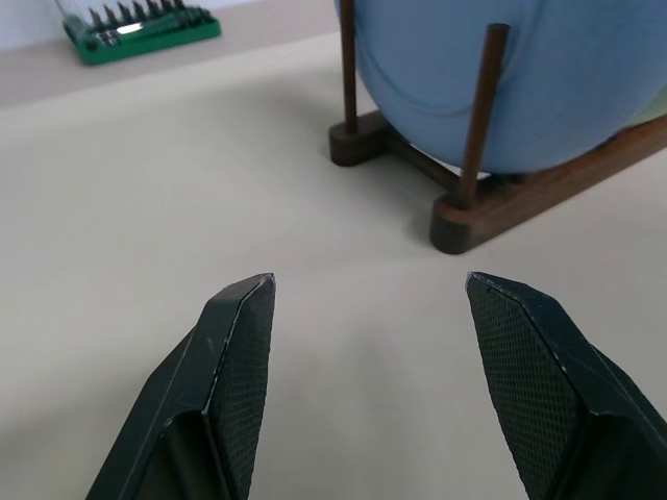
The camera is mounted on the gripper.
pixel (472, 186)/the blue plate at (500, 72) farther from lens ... Pixel (472, 186).
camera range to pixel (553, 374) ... 6.5 cm.
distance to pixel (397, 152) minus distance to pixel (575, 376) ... 20.4 cm.
